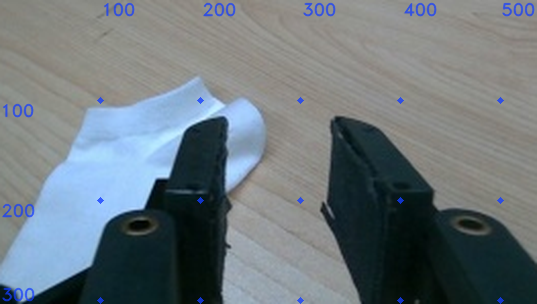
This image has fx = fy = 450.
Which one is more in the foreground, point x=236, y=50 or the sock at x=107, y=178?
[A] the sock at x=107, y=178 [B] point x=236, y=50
A

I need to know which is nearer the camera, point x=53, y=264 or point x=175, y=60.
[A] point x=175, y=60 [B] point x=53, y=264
B

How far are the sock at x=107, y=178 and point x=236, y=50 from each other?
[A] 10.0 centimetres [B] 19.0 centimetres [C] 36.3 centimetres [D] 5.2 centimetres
A

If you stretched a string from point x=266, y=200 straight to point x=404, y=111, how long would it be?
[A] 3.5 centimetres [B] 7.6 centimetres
B

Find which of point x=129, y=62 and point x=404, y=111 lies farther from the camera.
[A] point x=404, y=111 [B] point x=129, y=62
B

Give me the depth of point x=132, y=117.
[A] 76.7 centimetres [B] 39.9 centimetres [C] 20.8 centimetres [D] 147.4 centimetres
C

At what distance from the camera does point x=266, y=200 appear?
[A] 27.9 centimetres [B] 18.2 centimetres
B

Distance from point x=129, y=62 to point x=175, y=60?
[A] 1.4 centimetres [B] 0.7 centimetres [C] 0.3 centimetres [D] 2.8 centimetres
D

